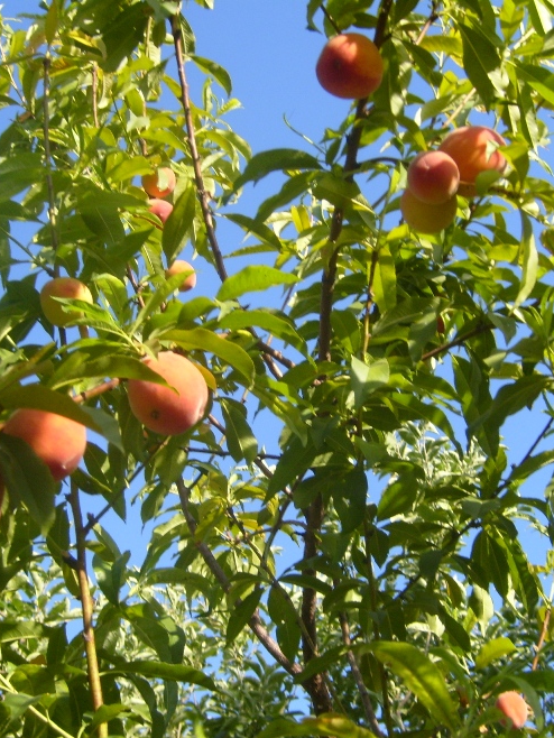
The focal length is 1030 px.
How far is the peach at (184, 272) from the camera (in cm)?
208.0
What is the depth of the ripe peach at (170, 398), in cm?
83.0
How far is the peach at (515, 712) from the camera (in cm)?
192.0
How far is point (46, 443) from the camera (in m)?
0.79
